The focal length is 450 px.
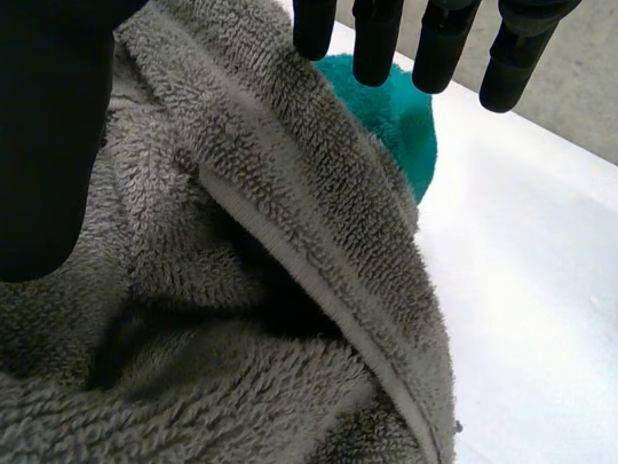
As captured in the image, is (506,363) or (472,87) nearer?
(506,363)

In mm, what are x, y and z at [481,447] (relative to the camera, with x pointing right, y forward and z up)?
(79, 207, -98)

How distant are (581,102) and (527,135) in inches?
3.90

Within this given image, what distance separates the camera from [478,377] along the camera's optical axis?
23.3cm

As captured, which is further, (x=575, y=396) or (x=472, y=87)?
(x=472, y=87)

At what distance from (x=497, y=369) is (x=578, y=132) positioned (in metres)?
0.481

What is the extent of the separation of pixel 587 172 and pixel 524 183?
15.1 centimetres

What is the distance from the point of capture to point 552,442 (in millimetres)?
220

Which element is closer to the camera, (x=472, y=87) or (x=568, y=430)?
(x=568, y=430)

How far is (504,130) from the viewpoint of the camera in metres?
0.533

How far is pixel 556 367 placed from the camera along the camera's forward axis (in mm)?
255

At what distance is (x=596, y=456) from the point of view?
22.3 centimetres

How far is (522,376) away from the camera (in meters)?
0.242

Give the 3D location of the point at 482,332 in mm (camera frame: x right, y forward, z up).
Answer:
(97, 256, -57)

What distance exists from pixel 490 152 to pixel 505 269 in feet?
0.631

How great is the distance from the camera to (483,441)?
0.685 ft

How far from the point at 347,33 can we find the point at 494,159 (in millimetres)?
286

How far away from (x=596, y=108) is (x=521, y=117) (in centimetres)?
8.6

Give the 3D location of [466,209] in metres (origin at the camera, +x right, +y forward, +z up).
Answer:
(0.121, 0.350, 0.018)

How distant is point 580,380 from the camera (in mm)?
254

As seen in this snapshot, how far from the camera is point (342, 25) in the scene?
2.047ft
